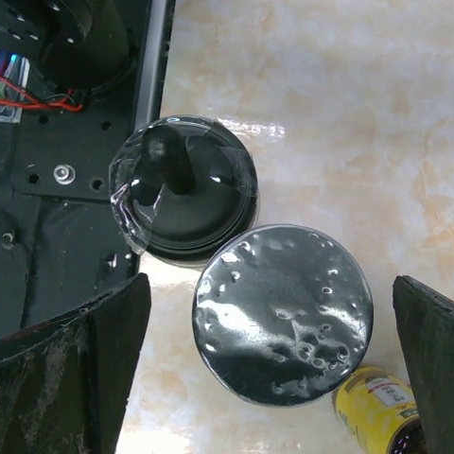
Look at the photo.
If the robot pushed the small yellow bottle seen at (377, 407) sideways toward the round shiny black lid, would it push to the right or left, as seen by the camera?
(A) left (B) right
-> (A) left
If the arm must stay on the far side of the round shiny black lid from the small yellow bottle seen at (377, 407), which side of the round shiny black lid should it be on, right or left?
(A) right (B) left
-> (B) left
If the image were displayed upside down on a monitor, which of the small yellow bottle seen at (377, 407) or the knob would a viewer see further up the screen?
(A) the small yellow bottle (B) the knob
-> (A) the small yellow bottle
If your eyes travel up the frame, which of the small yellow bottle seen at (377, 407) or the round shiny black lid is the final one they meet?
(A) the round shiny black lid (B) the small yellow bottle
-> (A) the round shiny black lid
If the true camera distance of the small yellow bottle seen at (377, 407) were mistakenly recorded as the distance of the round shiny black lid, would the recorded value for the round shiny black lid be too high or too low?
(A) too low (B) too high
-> (B) too high
